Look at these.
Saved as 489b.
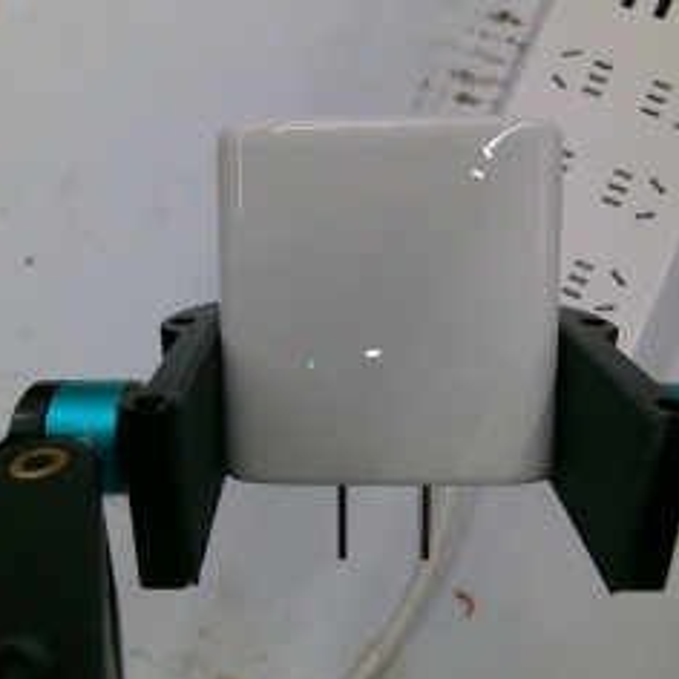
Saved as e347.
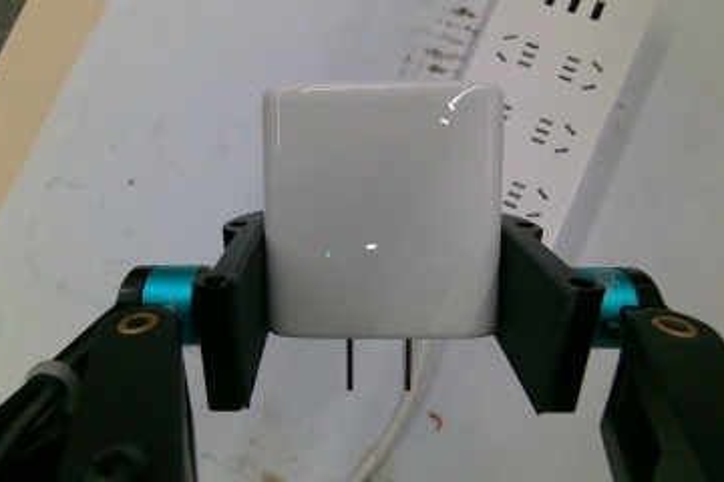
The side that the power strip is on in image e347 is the right.
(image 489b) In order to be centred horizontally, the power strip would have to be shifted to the left.
